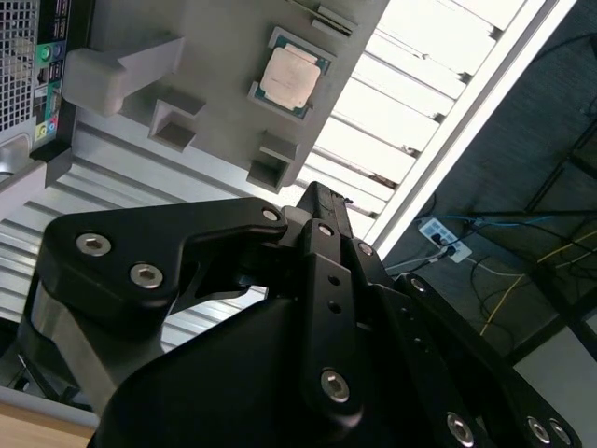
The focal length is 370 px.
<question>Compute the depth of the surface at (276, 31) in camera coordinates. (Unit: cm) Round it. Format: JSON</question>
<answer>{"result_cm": 30}</answer>
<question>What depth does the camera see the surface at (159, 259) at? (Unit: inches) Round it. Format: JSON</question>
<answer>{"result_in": 3}</answer>
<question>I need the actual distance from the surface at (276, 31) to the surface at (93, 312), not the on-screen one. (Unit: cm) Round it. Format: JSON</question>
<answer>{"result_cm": 29}</answer>
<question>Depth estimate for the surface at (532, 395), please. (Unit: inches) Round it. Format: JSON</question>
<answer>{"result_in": 3}</answer>
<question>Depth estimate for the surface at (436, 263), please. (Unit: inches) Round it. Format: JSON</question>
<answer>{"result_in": 58}</answer>
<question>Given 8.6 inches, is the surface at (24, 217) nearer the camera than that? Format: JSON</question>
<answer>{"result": false}</answer>
